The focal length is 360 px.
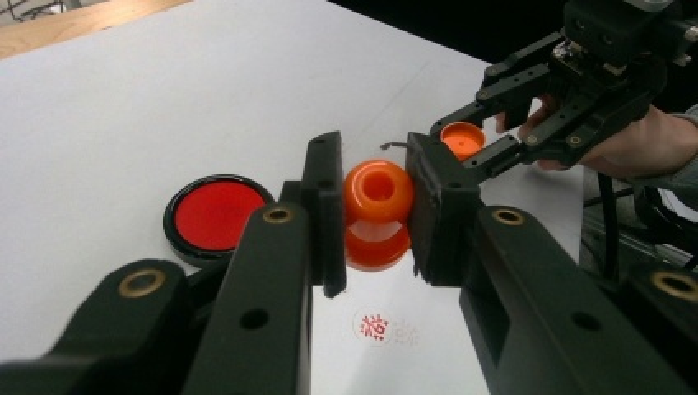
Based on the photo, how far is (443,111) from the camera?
37.5 centimetres

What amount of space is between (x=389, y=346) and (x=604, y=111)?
179 millimetres

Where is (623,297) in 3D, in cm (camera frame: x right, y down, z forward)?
(4.7, 1.7, 6.0)

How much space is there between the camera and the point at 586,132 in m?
0.200

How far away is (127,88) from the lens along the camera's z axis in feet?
1.025

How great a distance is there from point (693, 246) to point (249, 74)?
0.855m

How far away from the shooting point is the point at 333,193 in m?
0.077

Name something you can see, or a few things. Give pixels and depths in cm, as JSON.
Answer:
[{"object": "orange stamp", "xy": [376, 213], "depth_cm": 9.4}]

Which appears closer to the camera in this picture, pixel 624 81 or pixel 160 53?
pixel 624 81

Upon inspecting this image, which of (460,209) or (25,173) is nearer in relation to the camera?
(460,209)

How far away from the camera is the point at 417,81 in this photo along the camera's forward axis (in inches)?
16.07

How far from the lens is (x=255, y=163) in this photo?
0.911 ft

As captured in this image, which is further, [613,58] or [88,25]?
[88,25]

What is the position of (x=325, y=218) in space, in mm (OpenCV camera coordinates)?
(-5, 4, 78)

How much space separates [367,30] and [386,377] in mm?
433

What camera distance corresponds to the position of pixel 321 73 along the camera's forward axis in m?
0.385

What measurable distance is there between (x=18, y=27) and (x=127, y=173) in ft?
0.932

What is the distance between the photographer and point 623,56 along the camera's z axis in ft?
0.623
